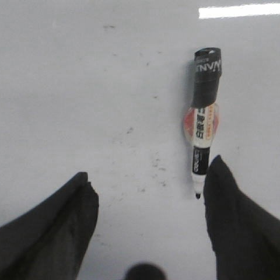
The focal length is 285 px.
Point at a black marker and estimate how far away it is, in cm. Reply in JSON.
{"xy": [203, 122], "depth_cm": 22.8}
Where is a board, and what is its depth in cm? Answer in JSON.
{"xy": [51, 87], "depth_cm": 25.5}
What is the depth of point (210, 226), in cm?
11.1
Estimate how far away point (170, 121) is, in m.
0.26
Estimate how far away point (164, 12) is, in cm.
22.5
